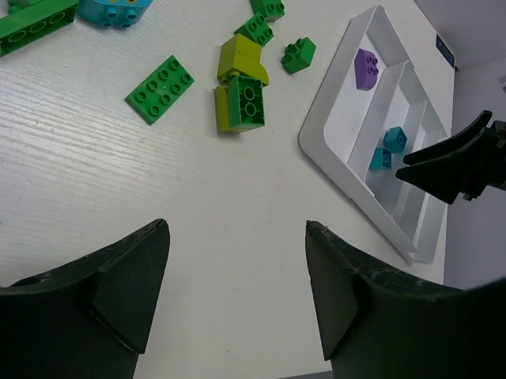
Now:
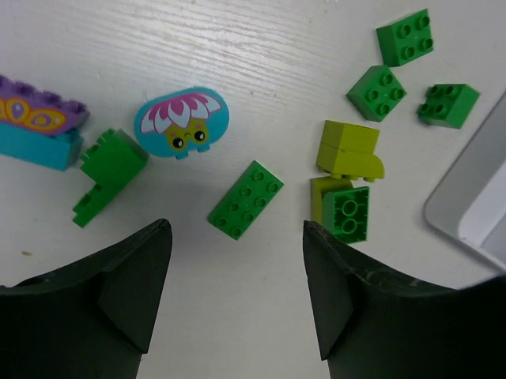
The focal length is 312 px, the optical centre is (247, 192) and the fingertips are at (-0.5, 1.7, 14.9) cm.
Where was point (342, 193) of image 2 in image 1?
[243, 77]
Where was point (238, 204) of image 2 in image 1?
[157, 85]
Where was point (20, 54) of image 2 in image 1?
out of view
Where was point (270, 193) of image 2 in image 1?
[185, 84]
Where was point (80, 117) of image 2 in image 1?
out of view
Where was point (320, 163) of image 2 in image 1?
[221, 73]
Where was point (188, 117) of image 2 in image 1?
out of view
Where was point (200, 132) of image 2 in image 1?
out of view
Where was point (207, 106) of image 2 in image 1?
out of view
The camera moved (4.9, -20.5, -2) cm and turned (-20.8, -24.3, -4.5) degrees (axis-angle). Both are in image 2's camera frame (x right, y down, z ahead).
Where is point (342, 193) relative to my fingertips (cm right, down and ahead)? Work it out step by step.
Same point in image 1: (243, 77)
Lens distortion: small
With the camera's turn undone = (243, 77) rotated by (20.8, 24.3, 4.5) degrees = (422, -100)
Disparity in y = -100 − 193 = -293 px
Pixels from centre = -100 − 192 = -292 px
Depth = (focal length × move down − pixels from centre × move ahead) ÷ disparity = (312 × (-20.5) − (-292) × (-2)) ÷ (-293) = (-6396 − 584) ÷ (-293) = -6980 ÷ (-293) = 23.8 cm
Right of the camera = (x − centre x) × depth ÷ focal length = (342 − 247) × 23.8 ÷ 312 = 7.2 cm
Down from the camera = (y − centre y) × depth ÷ focal length = (193 − 192) × 23.8 ÷ 312 = 0.1 cm
From the fingertips = (right, down, depth) − fingertips = (7.2, 0.1, 23.8) − (-0.5, 1.7, 14.9) = (7.7, -1.6, 8.9) cm
Would the fingertips close on that exact spot? no
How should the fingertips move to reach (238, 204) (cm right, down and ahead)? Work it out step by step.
Same point in image 1: (157, 85)
Lens distortion: small
With the camera's turn undone = (157, 85) rotated by (20.8, 24.3, 4.5) degrees = (304, -66)
Disparity in y = -66 − 204 = -270 px
Pixels from centre = -66 − 192 = -258 px
Depth = (focal length × move down − pixels from centre × move ahead) ÷ disparity = (312 × (-20.5) − (-258) × (-2)) ÷ (-270) = (-6396 − 516) ÷ (-270) = -6912 ÷ (-270) = 25.6 cm
Right of the camera = (x − centre x) × depth ÷ focal length = (238 − 247) × 25.6 ÷ 312 = -0.7 cm
Down from the camera = (y − centre y) × depth ÷ focal length = (204 − 192) × 25.6 ÷ 312 = 1.0 cm
From the fingertips = (right, down, depth) − fingertips = (-0.7, 1.0, 25.6) − (-0.5, 1.7, 14.9) = (-0.2, -0.7, 10.7) cm
Would the fingertips close on that exact spot? no
